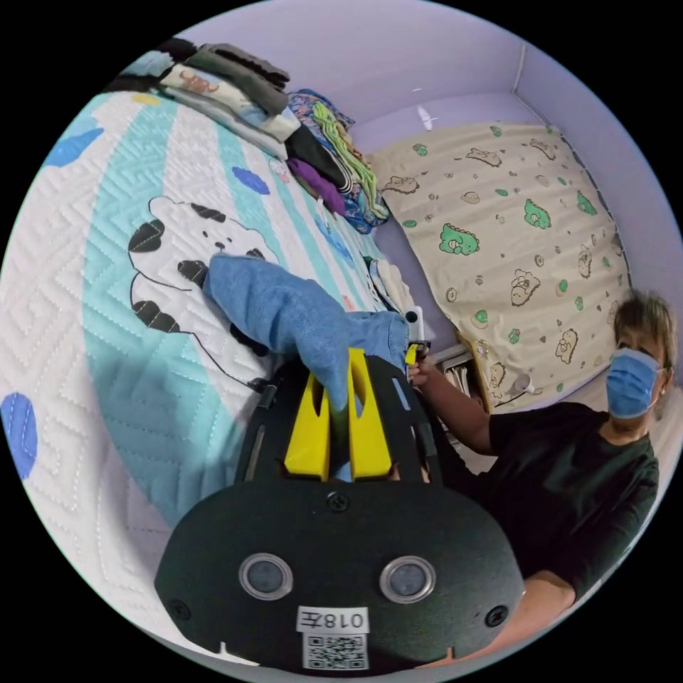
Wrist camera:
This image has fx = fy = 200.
[request] Would you say the spot at [394, 306] lies more than 220 centimeters from where the camera is?
[reply] No
[request] how far away is the spot at [460, 218] from the camera in this shot
[reply] ~100.3 centimeters
[request] Tell me the distance between the camera and the spot at [180, 436].
[reply] ~7.7 centimeters
[request] the depth at the spot at [326, 265]?
[reply] ~40.0 centimeters
[request] Say the depth of the spot at [447, 245].
[reply] ~108.6 centimeters
[request] Need to know the nearer one: the spot at [405, 218] or the spot at [339, 279].
[reply] The spot at [339, 279]
